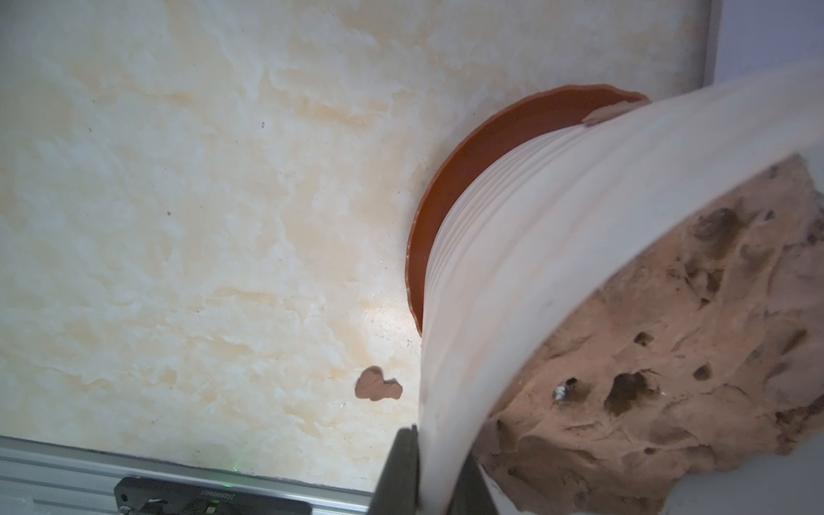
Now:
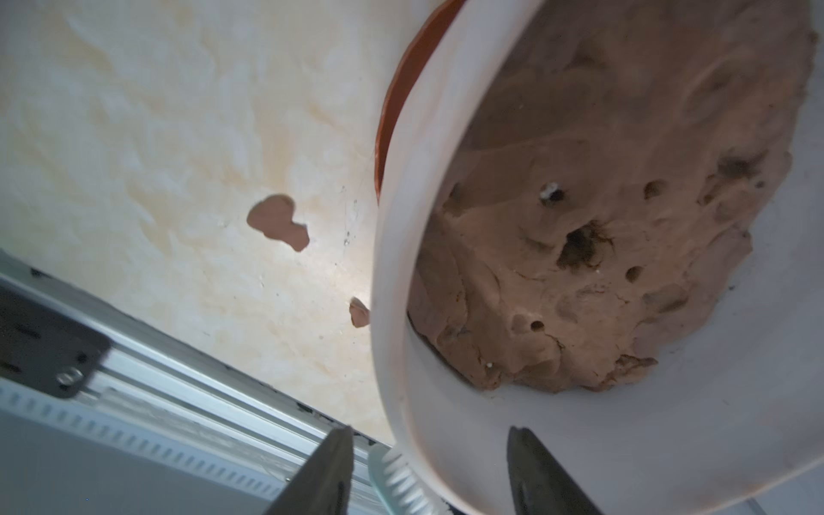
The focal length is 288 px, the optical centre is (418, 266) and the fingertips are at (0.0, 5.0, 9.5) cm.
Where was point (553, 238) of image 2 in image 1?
[592, 418]
